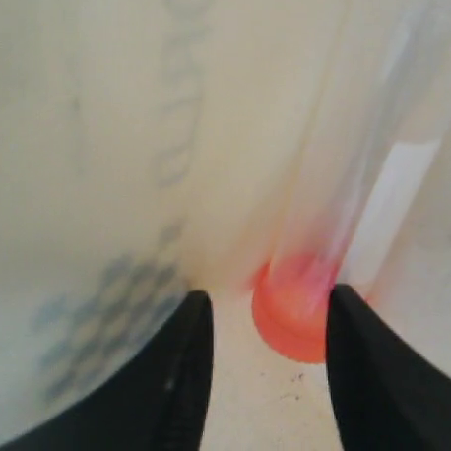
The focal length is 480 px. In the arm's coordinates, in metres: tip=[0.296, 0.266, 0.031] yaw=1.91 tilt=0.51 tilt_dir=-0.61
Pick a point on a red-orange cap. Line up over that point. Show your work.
Red-orange cap: pixel (295, 323)
Spot straight below the gripper: (308, 249)
Gap right in the picture: about 0.001 m
Gap up in the picture: about -0.022 m
Picture right, in the arm's axes = (cos(yaw), sin(yaw)) = (cos(1.91), sin(1.91)) = (-0.333, 0.943)
Picture up, in the arm's axes = (-sin(yaw), cos(yaw)) = (-0.943, -0.333)
Move = gap right * picture right + gap up * picture up = 0.001 * (-0.333, 0.943) + (-0.022) * (-0.943, -0.333) = (0.020, 0.008) m
New position = tip + move = (0.296, 0.266) + (0.020, 0.008) = (0.316, 0.274) m
Distance to move = sqrt(0.020^2 + 0.008^2) = 0.022 m
Lined up before the move (within 0.02 m)? 0.022 >= 0.02, so no
